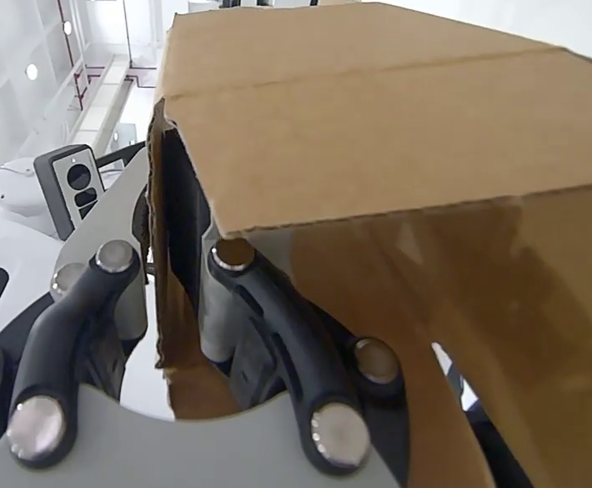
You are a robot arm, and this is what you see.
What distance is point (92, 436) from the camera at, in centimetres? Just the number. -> 6.0
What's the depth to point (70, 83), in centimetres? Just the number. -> 543.7
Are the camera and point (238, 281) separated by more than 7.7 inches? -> no
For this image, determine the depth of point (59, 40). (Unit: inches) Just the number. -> 204.5
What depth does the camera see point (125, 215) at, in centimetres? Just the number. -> 10.1
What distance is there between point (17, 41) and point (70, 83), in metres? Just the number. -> 1.194
